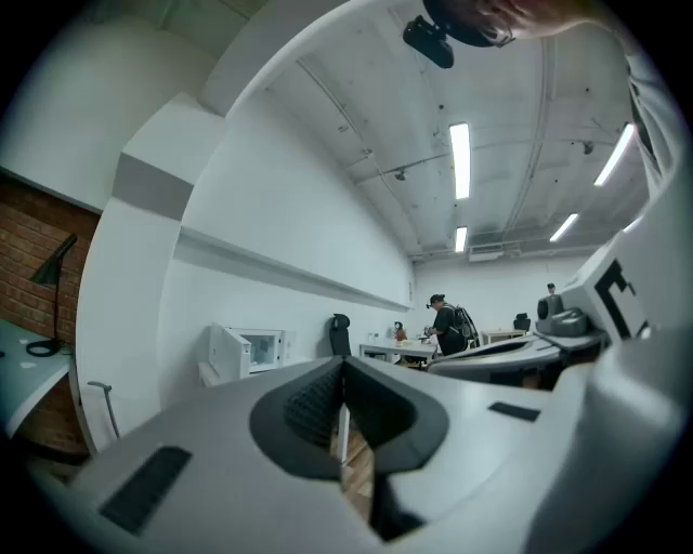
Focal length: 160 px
Depth estimate for pixel (354, 150), please.
a) 9.1 ft b) 24.1 ft c) 14.8 ft d) 5.6 ft
d
Tell me if pixel (375, 208) is beyond 4 ft from the camera.
a) Yes b) No
a
Tell me the distance from the viewpoint to pixel (258, 260).
a) 12.5 ft b) 23.4 ft c) 3.6 ft d) 6.7 ft
c
